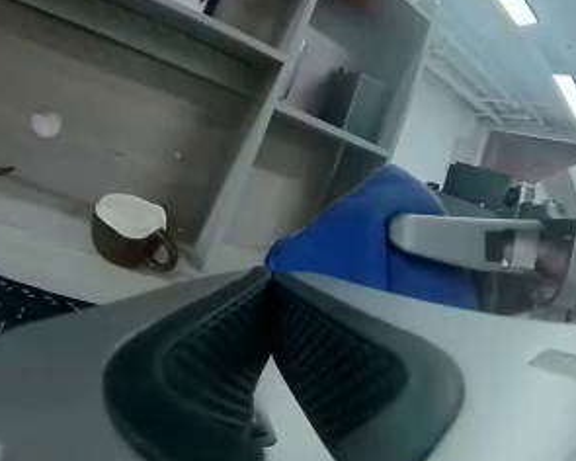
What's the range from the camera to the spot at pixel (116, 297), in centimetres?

~30.9 centimetres

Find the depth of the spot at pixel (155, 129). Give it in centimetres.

~44.7 centimetres

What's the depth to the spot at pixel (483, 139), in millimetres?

~4922 millimetres

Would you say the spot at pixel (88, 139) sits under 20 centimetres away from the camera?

nope

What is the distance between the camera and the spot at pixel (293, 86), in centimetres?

~51.5 centimetres

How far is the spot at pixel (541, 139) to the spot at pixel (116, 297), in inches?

~217.7 inches

